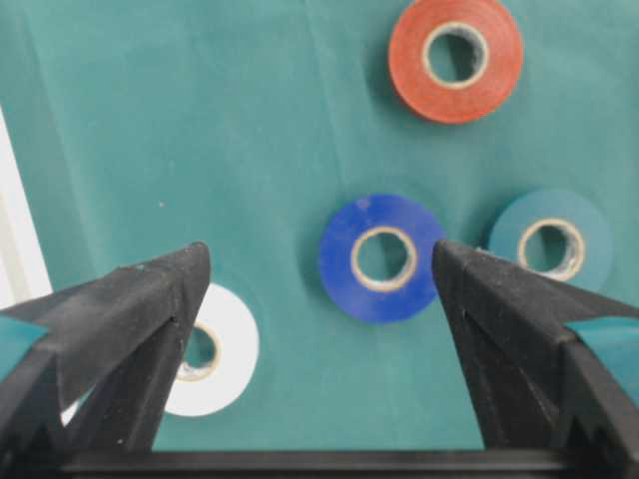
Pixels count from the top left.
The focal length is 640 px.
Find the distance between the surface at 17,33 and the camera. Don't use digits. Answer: thirty-seven centimetres
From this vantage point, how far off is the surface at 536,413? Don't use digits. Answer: twelve centimetres
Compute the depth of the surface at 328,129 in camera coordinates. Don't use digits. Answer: thirty-seven centimetres
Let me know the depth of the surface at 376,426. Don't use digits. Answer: thirty-nine centimetres
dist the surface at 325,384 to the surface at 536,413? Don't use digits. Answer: twenty-seven centimetres
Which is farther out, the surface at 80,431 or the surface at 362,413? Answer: the surface at 362,413
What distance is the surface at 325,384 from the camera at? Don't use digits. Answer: thirty-nine centimetres
